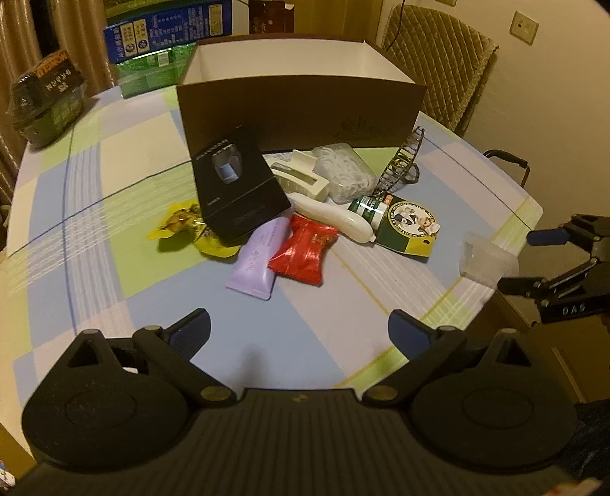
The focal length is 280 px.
Input: What depth does the camera see point (393, 173) at (millimetres)? Digits only.
Output: 358
Input: Checking: how far is point (204, 139) from my camera right now (millimetres)? Digits only.
Output: 345
Input: Is point (495, 230) further away from the camera than point (459, 38)?
Output: No.
